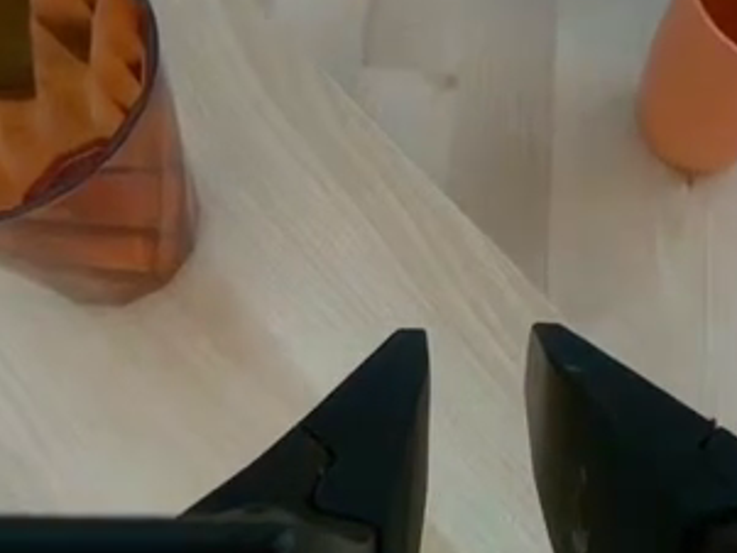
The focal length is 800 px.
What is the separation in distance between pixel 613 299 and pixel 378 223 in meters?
0.110

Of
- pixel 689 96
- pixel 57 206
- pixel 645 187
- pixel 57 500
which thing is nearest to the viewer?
pixel 57 206

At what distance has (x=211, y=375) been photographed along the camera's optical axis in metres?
0.294

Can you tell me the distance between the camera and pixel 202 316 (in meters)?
0.301

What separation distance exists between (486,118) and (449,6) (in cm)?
6.6

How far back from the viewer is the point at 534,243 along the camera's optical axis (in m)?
0.350

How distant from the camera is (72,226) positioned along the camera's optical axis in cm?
21.0

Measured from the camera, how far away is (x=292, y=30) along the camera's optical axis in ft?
1.260

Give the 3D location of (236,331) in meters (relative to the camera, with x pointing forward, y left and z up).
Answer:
(0.299, 0.049, -0.020)

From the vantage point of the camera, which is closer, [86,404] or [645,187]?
[86,404]

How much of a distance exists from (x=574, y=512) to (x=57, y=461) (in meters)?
0.251

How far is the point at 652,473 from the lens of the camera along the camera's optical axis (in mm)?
67

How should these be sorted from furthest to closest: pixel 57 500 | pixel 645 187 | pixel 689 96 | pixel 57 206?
pixel 645 187, pixel 689 96, pixel 57 500, pixel 57 206

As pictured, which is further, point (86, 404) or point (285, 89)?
point (285, 89)

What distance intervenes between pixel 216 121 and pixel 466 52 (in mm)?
131

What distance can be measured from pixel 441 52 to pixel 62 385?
227mm

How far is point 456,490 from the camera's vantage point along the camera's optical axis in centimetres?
28.0

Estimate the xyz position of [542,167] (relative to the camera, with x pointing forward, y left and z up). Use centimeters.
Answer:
(36.2, -8.0, 5.0)

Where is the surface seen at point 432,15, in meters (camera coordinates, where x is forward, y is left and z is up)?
(0.388, -0.032, 0.130)

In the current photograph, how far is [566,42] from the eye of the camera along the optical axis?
38.4cm

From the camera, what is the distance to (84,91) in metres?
0.280

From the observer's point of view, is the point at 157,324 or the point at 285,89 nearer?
the point at 157,324

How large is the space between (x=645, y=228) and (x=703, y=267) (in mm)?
30
